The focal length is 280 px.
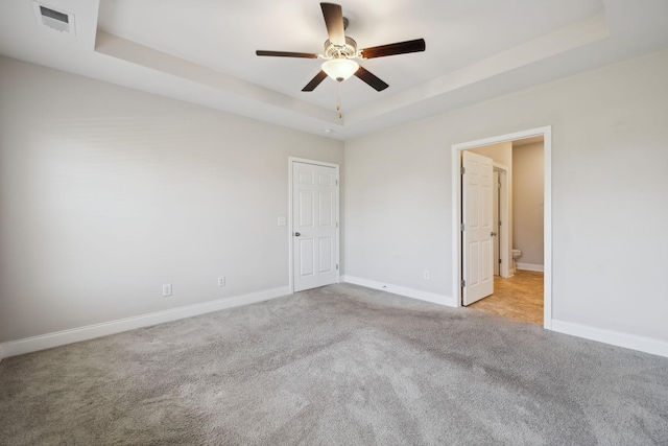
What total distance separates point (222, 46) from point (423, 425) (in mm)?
3391

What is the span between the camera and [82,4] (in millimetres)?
1937

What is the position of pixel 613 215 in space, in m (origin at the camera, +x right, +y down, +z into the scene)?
(2.61, -0.07, 2.65)

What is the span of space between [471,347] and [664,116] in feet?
8.46

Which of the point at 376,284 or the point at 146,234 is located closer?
the point at 146,234

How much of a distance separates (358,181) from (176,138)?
2.85m

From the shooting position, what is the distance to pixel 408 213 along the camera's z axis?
4281 millimetres

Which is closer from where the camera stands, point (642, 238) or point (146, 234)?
point (642, 238)

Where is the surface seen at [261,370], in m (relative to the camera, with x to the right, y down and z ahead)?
(-0.58, 1.18, 2.28)

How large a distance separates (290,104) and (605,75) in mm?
3291

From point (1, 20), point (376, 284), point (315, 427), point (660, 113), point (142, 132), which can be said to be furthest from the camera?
point (376, 284)

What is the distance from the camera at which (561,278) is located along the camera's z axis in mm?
2941

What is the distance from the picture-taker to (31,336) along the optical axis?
2586 mm

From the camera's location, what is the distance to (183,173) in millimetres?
3414

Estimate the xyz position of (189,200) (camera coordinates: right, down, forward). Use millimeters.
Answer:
(-1770, -281, 3469)

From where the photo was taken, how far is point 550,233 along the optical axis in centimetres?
298

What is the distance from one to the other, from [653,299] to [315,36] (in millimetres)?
3752

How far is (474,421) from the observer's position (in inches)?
66.2

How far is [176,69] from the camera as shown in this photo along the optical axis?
2.81 metres

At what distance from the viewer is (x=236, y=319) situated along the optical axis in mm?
3395

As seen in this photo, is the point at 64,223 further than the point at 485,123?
No

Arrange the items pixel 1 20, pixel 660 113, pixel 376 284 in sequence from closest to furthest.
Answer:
pixel 1 20 < pixel 660 113 < pixel 376 284

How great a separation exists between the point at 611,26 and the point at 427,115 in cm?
197
